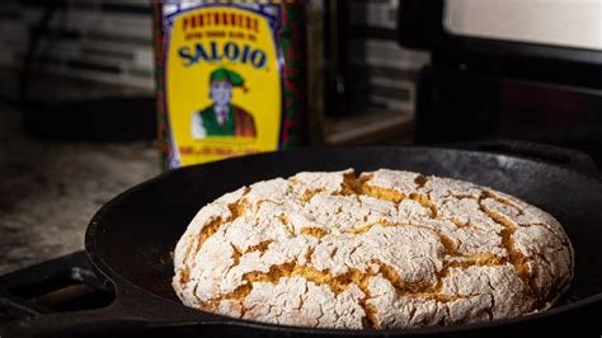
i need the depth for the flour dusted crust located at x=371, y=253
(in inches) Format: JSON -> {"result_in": 29.9}
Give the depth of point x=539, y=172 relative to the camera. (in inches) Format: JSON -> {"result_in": 35.5}
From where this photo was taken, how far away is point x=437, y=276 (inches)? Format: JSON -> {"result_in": 29.7}
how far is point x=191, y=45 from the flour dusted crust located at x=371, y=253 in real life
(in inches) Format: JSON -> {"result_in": 14.6}
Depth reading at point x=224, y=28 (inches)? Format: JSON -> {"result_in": 42.1}
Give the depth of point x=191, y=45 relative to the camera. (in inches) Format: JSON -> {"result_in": 42.4}
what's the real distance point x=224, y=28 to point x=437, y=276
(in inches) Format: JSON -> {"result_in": 14.9}
